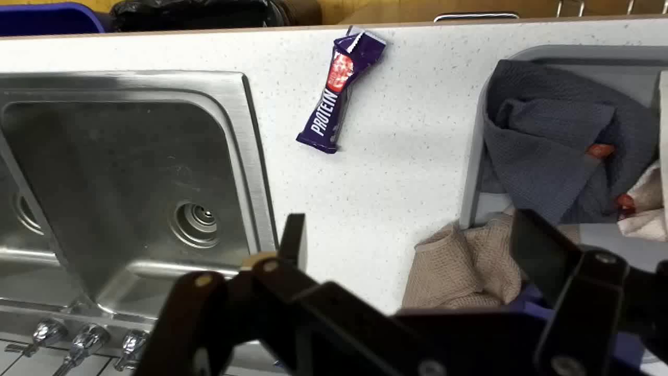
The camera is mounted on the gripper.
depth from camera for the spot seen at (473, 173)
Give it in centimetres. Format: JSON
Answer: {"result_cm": 42.8}
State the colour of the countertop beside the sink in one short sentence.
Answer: The countertop is white with small grey specks.
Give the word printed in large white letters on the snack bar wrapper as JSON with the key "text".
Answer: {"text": "PROTEIN"}
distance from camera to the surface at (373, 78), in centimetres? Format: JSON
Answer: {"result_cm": 41.5}
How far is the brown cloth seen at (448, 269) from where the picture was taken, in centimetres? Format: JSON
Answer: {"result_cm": 43.9}
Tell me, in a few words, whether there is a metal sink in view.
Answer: Yes, there is.
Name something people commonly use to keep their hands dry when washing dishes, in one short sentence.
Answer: People commonly wear rubber gloves to keep their hands dry when washing dishes.
